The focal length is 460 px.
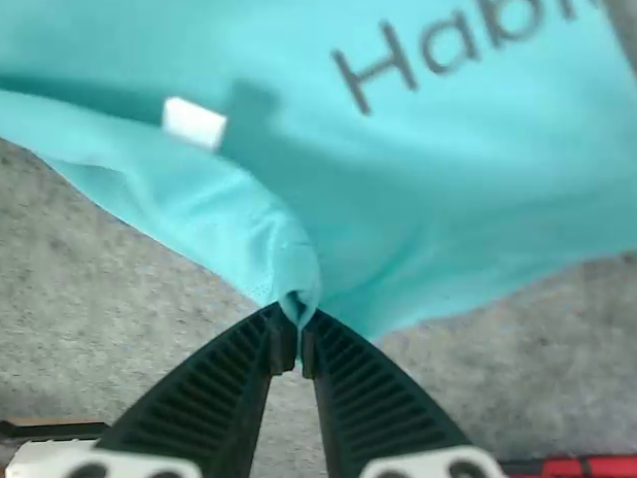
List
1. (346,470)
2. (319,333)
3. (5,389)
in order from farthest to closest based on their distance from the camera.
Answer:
(5,389) → (319,333) → (346,470)

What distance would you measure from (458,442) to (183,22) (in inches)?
4.80

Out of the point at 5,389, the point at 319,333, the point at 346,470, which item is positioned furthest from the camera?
the point at 5,389

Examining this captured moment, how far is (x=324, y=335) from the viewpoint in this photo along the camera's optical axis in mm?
118

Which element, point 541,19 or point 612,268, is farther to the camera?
point 612,268

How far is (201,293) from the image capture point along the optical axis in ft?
0.64

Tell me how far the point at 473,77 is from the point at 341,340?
0.08 meters

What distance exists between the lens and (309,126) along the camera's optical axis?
13.9cm

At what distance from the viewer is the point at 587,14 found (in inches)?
4.85

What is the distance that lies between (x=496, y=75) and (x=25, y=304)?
21.1 centimetres

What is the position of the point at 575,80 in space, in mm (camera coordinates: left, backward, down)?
(-71, -127, -44)

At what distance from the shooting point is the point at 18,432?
10.25 inches

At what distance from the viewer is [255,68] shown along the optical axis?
13.3cm

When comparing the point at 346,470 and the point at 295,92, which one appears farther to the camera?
the point at 295,92

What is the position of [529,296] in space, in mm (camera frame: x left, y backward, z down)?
(-82, -180, 22)

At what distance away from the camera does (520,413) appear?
0.21 meters

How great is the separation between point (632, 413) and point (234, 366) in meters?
0.20

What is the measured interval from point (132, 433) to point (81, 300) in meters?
0.14

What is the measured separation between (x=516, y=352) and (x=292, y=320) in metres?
0.12

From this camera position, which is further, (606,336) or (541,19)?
(606,336)

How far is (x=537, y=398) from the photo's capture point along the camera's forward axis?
208mm

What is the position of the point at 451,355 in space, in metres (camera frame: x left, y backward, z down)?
(-0.058, -0.200, 0.051)

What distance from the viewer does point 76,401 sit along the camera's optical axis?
0.796ft
